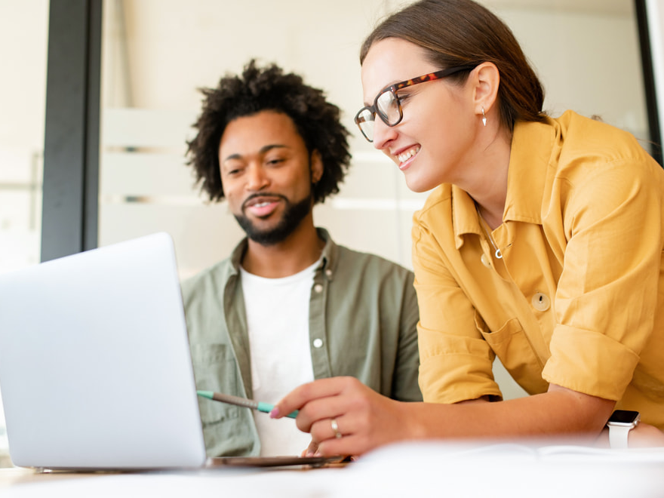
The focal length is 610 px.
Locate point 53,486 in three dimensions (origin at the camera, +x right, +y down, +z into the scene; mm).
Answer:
(-289, 246, 623)

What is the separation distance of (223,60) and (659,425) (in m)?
1.71

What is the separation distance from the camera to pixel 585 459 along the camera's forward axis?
580mm

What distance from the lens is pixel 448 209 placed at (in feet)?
4.35

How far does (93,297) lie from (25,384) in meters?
0.20

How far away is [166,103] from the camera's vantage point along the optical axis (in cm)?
210

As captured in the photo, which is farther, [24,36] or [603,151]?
[24,36]

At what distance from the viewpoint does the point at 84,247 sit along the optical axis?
195 cm

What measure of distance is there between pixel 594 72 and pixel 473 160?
1355 millimetres

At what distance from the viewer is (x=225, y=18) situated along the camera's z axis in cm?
217

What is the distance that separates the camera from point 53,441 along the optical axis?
833 millimetres

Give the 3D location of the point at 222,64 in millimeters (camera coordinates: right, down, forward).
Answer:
(-385, -651, 2150)

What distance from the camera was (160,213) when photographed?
2041 millimetres

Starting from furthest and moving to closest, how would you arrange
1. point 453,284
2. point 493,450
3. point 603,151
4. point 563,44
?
point 563,44 > point 453,284 > point 603,151 > point 493,450

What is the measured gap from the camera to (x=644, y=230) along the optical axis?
0.99 meters

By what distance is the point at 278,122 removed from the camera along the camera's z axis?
2.00 meters

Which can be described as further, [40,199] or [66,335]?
[40,199]

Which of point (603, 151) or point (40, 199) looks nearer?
point (603, 151)

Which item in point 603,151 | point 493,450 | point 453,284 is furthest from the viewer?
point 453,284

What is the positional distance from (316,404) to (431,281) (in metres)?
0.57

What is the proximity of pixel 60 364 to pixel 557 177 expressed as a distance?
0.85 m

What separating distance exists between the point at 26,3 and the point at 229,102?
0.84 meters

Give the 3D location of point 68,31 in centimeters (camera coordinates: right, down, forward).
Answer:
(-90, -75, 207)
